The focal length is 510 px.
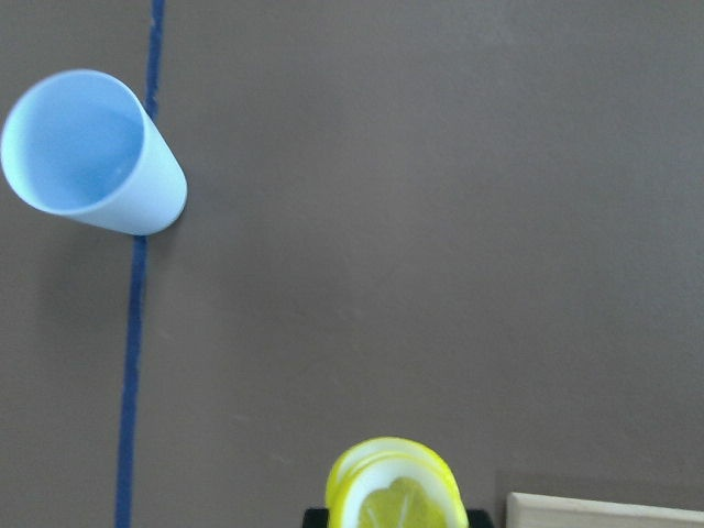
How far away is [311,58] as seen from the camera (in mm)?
351

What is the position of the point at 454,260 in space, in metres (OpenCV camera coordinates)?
(0.064, -0.001, 0.319)

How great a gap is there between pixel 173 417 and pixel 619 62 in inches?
14.47

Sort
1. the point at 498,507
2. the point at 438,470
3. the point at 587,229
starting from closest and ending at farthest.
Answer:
the point at 438,470 < the point at 498,507 < the point at 587,229

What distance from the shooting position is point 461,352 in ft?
1.011

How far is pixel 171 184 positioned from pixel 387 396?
0.181 metres

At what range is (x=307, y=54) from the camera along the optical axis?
1.153 ft

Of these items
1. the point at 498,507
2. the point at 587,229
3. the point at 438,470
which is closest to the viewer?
the point at 438,470

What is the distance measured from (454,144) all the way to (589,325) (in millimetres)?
140

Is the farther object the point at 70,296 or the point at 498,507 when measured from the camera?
the point at 70,296

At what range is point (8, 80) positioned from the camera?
360mm

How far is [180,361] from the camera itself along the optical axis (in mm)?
315

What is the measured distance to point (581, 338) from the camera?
12.06 inches

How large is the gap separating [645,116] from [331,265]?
0.741ft

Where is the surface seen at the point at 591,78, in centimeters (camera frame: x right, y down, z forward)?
(15.8, -12.2, 33.7)

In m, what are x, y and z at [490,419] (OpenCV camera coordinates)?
(0.081, 0.093, 0.300)

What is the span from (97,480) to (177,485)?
0.049 metres

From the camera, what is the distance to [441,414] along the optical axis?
0.302m

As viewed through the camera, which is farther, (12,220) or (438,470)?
(12,220)

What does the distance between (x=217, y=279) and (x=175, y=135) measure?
4.13 inches

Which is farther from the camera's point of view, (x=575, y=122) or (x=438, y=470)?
(x=575, y=122)

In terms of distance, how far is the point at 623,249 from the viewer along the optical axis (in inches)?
12.40

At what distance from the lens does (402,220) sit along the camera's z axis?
0.326 m
